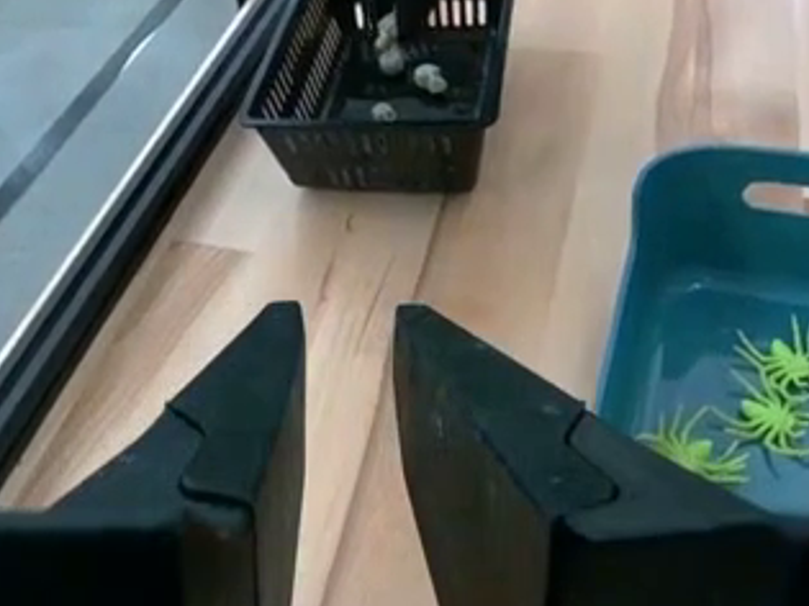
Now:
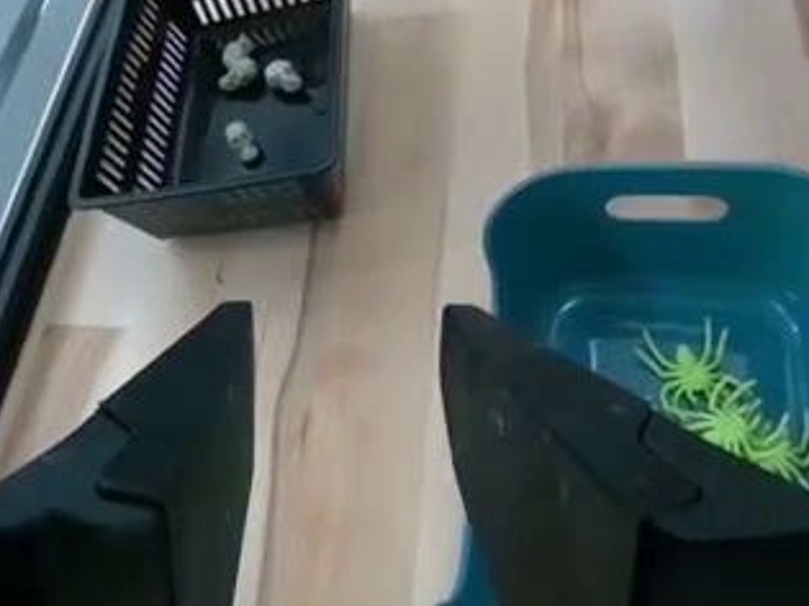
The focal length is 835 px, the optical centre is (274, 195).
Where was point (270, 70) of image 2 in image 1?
[420, 70]
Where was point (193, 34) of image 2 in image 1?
[348, 34]
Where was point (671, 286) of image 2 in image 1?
[786, 285]
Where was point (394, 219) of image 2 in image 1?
[521, 204]
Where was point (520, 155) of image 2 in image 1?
hidden
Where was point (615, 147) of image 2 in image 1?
hidden
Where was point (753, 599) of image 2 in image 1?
on the gripper
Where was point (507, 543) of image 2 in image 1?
on the gripper
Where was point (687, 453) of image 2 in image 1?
on the gripper
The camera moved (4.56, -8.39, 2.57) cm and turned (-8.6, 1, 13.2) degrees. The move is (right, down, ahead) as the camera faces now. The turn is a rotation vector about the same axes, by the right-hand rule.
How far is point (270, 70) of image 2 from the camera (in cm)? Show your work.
In image 1: (420, 70)
Lens distortion: small
With the camera's turn undone = (420, 70) rotated by (8.6, -1, -13.2) degrees = (362, -90)
Parallax in y = -90 - 70 = -160 px
Pixels from centre = -90 - 195 = -285 px
Depth = (focal length * move down - pixels from centre * move ahead) / parallax = (835 * (-8.39) - (-285) * 2.57) / (-160) = (-7005.65 - (-732.45)) / (-160) = -6273.2 / (-160) = 39.2 cm
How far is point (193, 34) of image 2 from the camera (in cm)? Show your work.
In image 1: (348, 34)
Lens distortion: small
With the camera's turn undone = (348, 34) rotated by (8.6, -1, -13.2) degrees = (281, -111)
Parallax in y = -111 - 34 = -145 px
Pixels from centre = -111 - 195 = -306 px
Depth = (focal length * move down - pixels from centre * move ahead) / parallax = (835 * (-8.39) - (-306) * 2.57) / (-145) = (-7005.65 - (-786.42)) / (-145) = -6219.23 / (-145) = 42.9 cm
